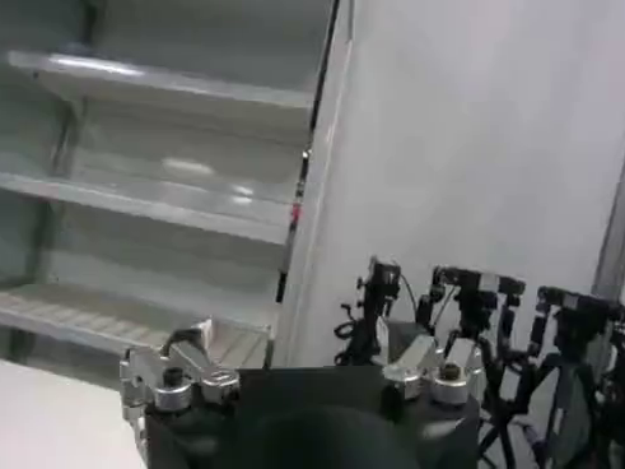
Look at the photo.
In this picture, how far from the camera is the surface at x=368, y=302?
roughly 117 cm

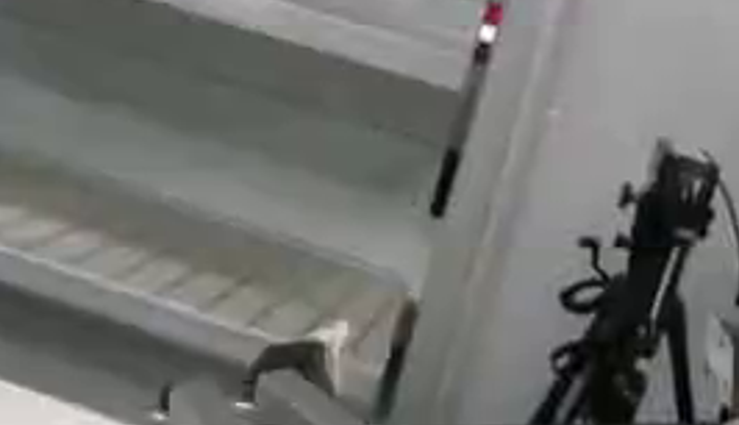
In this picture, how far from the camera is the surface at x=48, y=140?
roughly 154 cm

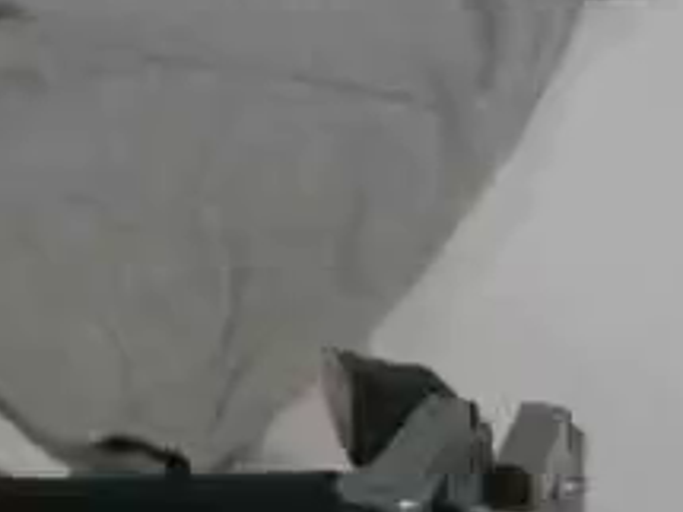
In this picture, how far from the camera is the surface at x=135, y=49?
roughly 34 cm

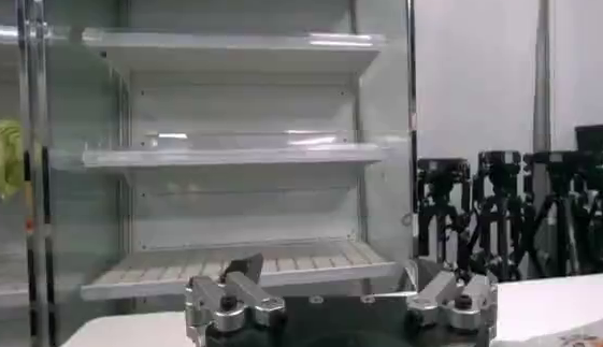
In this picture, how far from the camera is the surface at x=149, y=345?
roughly 53 cm

